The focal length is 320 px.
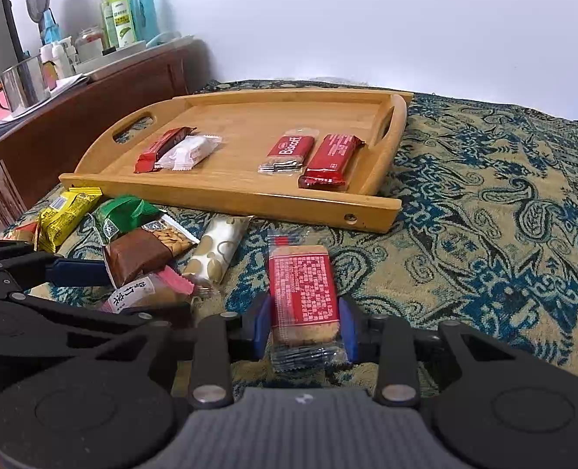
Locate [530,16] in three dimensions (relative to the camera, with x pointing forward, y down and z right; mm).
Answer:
(343, -374, 411)

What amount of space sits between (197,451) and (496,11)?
2.124 feet

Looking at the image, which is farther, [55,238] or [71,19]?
[71,19]

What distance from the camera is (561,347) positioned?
0.412 feet

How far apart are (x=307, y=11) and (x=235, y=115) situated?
322mm

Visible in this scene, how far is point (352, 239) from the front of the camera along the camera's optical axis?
215mm

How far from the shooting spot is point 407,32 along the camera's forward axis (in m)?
0.479

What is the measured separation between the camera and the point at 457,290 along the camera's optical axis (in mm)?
171

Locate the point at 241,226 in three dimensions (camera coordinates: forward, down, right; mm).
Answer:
(227, -6, -33)

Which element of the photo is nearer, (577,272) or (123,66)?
(577,272)

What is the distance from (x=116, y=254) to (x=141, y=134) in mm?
259

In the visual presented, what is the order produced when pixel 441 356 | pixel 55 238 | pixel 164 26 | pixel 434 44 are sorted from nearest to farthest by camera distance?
pixel 441 356 < pixel 55 238 < pixel 434 44 < pixel 164 26

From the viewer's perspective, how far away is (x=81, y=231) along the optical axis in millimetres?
274

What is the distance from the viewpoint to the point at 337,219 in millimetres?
215

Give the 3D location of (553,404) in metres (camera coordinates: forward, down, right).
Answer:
(0.041, 0.035, 0.051)

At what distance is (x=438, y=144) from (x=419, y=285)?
7.41 inches

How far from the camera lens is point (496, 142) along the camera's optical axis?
0.974 feet

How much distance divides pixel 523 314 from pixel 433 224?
9.2 centimetres

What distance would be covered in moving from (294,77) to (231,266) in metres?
0.560

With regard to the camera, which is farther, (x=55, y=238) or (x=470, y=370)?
(x=55, y=238)

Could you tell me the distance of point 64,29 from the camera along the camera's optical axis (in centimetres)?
80.6

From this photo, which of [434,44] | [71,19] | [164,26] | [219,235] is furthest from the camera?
[71,19]

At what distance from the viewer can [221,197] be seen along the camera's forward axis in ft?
0.785
